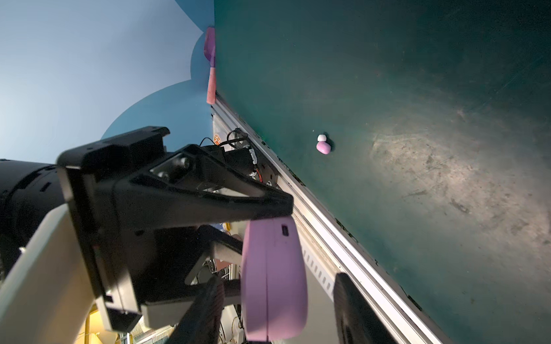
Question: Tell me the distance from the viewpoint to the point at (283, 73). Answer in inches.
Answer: 14.4 in

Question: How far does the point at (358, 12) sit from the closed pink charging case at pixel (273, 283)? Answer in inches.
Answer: 10.4 in

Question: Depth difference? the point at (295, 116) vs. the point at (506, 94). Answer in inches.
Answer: 8.1 in

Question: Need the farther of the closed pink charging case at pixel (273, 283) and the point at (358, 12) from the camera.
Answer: the point at (358, 12)

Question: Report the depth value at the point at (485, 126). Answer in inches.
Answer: 6.8 in

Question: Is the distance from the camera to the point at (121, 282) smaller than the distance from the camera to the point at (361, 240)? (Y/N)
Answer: Y

